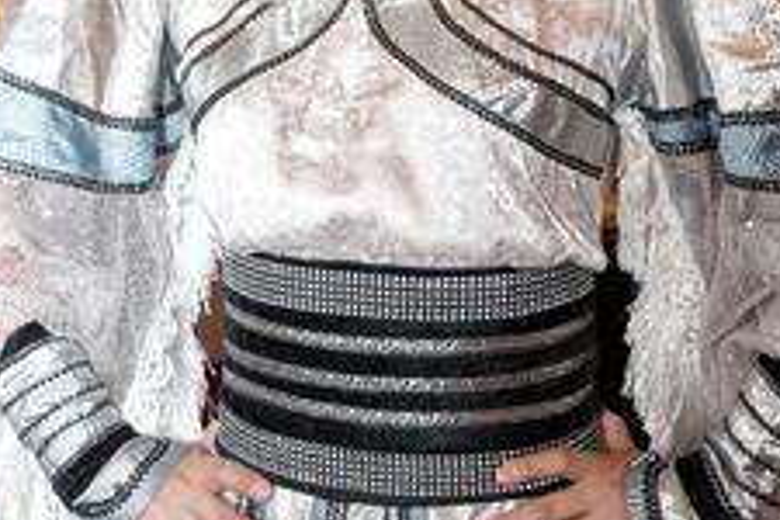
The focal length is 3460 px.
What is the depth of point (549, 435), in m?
2.412
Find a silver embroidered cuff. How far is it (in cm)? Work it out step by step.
Position in the image: (78, 431)
Opposite edges: (12, 334), (140, 514)
Apparent size = √((140 − 12)² + (514 − 334)²) = 221 px
True size ≈ 15.3 cm
Distance = focal length × true size ÷ apparent size = 3460 × 15.3 ÷ 221 = 239.5 cm
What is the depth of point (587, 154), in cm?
241.3
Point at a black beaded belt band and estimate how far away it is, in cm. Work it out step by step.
Position in the image: (403, 376)
Opposite edges: (227, 379), (594, 372)
Apparent size = √((594 − 227)² + (379 − 372)²) = 367 px
True size ≈ 25.3 cm
Distance = focal length × true size ÷ apparent size = 3460 × 25.3 ÷ 367 = 238.5 cm
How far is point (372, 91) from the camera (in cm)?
238.5
